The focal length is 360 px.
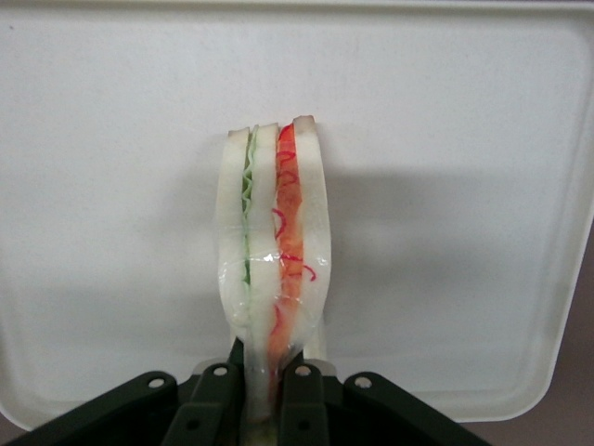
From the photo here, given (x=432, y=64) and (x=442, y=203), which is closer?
(x=432, y=64)

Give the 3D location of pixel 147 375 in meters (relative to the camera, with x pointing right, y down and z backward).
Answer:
(-0.047, 0.046, -0.111)

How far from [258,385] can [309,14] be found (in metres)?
0.18

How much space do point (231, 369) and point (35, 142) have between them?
17.5 centimetres

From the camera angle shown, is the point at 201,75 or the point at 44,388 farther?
the point at 44,388

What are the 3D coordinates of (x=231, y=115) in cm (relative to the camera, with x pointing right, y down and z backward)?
(-3.8, -6.2, -19.9)

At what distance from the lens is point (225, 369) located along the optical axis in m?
0.12

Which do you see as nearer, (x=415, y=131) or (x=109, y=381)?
(x=415, y=131)

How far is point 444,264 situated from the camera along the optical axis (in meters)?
0.23

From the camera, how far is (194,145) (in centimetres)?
20.3

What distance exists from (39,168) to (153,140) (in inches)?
2.67

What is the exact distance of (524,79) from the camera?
0.20 metres

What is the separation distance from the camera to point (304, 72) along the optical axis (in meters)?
0.19

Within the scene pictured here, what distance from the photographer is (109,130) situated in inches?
7.82

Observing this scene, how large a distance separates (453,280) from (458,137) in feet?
0.30

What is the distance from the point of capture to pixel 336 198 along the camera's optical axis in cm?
21.5

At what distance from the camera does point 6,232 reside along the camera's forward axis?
0.701 ft

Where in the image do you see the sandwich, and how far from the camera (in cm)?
(274, 269), 13.7 cm
